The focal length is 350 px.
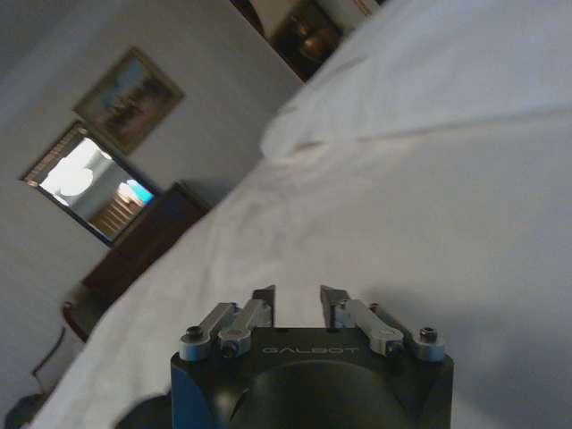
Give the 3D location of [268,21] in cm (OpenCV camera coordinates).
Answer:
(-8.1, -118.5, 210.5)

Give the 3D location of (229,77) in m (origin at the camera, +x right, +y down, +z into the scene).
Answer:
(-0.496, -1.322, 3.289)

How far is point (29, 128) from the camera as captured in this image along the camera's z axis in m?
3.04

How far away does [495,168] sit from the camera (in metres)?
0.22

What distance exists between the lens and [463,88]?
10.10 inches

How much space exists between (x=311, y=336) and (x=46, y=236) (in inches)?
146.83

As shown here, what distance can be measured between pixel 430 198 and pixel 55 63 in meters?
3.70

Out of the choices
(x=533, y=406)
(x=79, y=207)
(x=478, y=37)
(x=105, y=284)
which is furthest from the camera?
(x=79, y=207)

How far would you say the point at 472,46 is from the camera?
0.827 feet

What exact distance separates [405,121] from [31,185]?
11.829 ft

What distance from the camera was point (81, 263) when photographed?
10.683 feet

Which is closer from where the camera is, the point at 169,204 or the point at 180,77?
the point at 169,204

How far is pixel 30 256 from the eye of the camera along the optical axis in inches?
124.68

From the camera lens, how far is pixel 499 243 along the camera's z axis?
0.572 ft

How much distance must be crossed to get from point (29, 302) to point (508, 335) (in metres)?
3.99

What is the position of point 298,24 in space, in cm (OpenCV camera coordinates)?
(10.6, -119.5, 215.2)

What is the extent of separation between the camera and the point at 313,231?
39.5 cm

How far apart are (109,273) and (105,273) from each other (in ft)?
0.09

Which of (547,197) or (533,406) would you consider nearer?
(533,406)

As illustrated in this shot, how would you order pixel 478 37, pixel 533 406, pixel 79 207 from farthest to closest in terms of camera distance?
pixel 79 207 > pixel 478 37 > pixel 533 406

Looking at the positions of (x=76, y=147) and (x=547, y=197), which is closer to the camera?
(x=547, y=197)

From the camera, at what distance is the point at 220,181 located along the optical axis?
11.168 feet

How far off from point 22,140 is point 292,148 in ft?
10.45
